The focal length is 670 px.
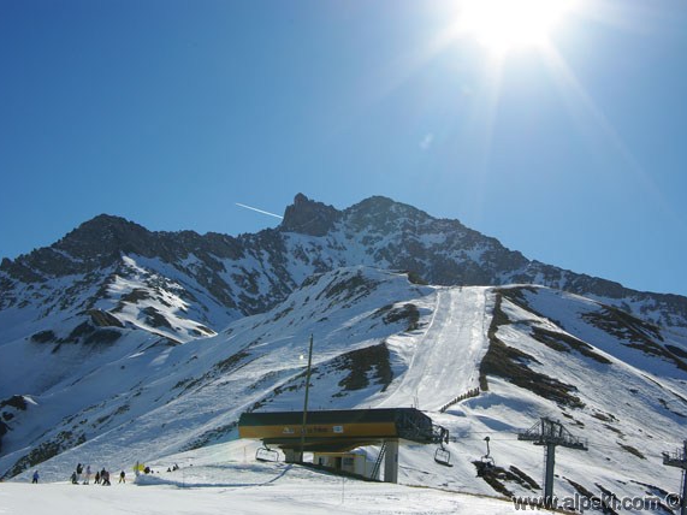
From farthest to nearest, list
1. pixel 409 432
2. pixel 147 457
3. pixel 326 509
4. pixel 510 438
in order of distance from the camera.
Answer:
pixel 147 457, pixel 510 438, pixel 409 432, pixel 326 509

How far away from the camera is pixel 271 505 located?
25558mm

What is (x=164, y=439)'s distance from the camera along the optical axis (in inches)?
2954

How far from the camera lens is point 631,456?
61.2 m

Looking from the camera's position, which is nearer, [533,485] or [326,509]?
[326,509]

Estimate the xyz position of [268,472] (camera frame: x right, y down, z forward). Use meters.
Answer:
(-4.23, 12.21, 38.07)

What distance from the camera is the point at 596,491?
48089mm

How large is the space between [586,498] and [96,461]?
170 ft

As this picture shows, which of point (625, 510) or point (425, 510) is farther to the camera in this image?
point (625, 510)

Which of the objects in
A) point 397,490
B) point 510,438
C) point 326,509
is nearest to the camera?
point 326,509

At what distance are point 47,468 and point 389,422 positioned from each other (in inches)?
1975

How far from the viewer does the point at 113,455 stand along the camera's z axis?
7479cm

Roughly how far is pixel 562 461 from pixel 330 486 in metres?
27.0

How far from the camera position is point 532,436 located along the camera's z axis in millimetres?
44689

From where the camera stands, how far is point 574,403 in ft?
246

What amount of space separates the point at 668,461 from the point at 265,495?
3213cm

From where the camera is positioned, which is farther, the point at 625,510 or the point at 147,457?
the point at 147,457

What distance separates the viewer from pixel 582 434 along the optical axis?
63.1 m

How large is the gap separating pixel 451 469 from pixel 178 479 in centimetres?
2022

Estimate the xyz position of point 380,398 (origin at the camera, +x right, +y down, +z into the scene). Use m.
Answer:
(3.80, 14.44, 68.20)

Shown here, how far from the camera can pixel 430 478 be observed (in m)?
44.9

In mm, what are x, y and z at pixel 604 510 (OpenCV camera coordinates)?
(18072, 17563, 46184)

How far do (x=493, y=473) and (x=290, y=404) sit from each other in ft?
98.6
